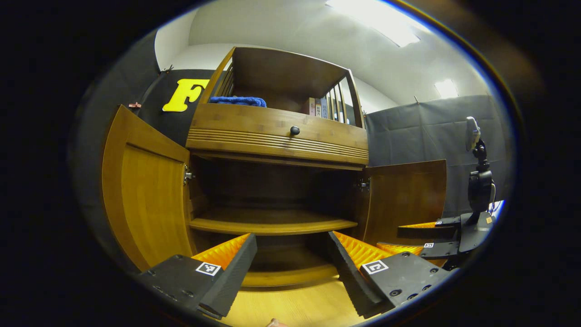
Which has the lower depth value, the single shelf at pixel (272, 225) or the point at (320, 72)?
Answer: the single shelf at pixel (272, 225)
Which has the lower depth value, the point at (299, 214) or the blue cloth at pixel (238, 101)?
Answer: the blue cloth at pixel (238, 101)
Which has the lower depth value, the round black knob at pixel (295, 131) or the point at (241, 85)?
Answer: the round black knob at pixel (295, 131)
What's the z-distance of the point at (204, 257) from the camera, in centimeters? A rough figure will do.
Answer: 8 cm
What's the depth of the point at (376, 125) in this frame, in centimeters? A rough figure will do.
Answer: 127 cm
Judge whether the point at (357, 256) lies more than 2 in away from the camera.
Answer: yes
